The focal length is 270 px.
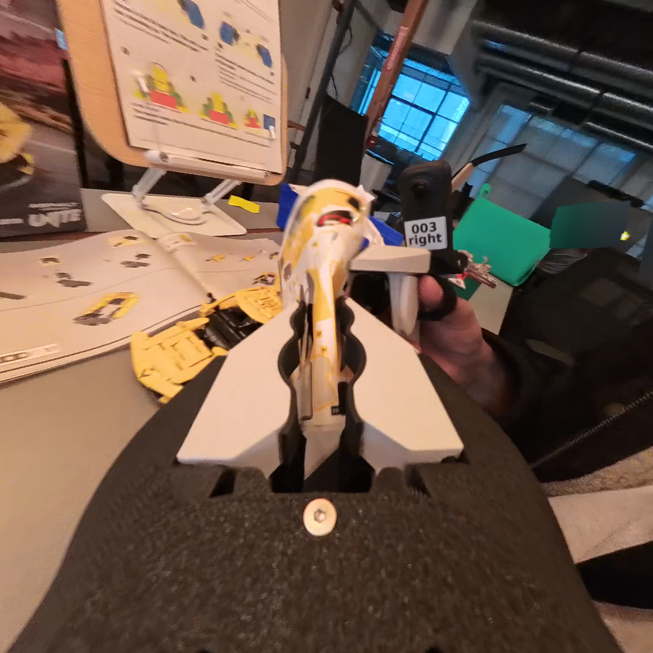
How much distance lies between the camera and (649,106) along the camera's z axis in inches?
150.62

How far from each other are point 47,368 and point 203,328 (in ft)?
0.431

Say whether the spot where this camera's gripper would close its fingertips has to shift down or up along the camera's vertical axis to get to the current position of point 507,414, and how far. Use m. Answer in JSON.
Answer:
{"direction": "down", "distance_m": 0.108}

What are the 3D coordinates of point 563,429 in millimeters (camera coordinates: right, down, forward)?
(227, 98, 263)

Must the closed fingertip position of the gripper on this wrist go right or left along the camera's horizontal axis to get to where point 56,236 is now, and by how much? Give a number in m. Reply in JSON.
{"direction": "left", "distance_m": 0.374}

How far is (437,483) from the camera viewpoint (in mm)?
59

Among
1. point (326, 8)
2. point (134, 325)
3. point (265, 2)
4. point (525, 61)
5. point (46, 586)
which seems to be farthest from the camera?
point (525, 61)

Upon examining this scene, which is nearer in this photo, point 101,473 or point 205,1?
point 101,473

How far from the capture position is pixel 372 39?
472.2 cm

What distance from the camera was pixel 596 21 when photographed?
133.74 inches

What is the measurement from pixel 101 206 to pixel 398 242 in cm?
65.2

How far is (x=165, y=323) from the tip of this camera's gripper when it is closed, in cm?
24.7

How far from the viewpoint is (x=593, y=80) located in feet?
12.791

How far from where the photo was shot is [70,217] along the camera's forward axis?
38.4 centimetres

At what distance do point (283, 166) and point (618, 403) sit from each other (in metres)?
0.629

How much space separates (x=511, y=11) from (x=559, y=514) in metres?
6.515

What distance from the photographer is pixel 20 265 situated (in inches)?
12.38

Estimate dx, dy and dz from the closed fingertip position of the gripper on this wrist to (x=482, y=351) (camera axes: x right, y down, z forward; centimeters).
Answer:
(15.0, 3.9, 11.0)

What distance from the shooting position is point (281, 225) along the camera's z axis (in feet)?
2.374

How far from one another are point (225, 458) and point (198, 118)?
52.7 centimetres

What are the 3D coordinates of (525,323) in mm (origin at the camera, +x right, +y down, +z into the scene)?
(878, -14, 1206)

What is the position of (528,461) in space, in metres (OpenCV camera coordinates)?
(0.196, 0.130, 0.266)

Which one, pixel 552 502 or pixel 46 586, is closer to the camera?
pixel 46 586

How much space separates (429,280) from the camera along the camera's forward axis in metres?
0.197

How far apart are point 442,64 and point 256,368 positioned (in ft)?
22.201

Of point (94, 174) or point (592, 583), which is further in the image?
point (94, 174)

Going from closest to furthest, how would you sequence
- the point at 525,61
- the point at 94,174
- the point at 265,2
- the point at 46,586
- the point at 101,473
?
the point at 46,586, the point at 101,473, the point at 265,2, the point at 94,174, the point at 525,61
